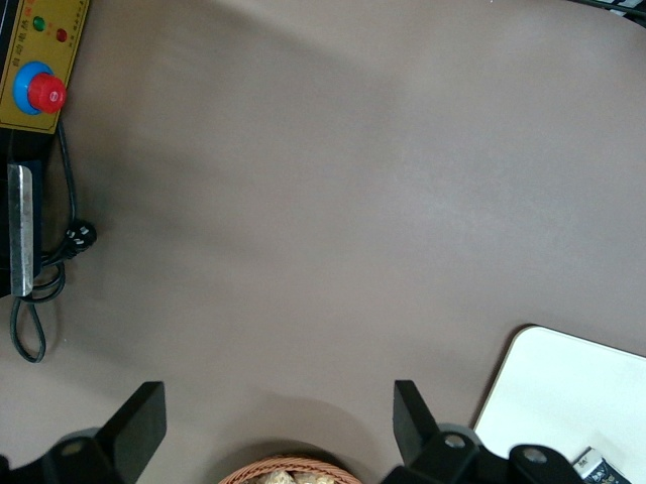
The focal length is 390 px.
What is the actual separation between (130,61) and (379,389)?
556mm

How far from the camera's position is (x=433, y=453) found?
0.092 metres

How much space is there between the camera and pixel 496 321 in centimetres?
53.9

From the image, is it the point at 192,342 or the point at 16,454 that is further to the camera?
the point at 16,454

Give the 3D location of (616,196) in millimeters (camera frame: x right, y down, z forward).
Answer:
(381, -67, 511)

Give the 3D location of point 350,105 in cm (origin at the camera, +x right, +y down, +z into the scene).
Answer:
(3.2, -18.2, 50.1)

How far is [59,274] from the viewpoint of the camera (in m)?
0.554

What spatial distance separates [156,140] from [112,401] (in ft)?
1.288

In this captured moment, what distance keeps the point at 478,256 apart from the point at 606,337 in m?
0.214

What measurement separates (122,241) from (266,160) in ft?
0.757

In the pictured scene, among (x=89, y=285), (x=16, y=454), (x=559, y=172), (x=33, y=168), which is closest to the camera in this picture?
(x=33, y=168)

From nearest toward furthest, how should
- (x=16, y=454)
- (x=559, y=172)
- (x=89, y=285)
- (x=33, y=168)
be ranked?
1. (x=33, y=168)
2. (x=559, y=172)
3. (x=89, y=285)
4. (x=16, y=454)

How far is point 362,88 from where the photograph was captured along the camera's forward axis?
0.496 metres

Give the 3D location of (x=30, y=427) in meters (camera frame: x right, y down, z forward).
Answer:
(-0.456, 0.278, 0.604)

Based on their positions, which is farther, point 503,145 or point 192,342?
point 192,342

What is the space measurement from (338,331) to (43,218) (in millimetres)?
435

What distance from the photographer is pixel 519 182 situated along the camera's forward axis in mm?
509

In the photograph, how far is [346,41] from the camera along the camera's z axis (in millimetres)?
488

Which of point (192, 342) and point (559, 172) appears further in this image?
point (192, 342)

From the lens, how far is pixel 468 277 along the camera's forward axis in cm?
53.2

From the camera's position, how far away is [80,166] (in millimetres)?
526

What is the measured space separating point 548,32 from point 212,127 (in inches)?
17.22

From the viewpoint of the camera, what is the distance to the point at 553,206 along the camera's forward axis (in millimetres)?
513
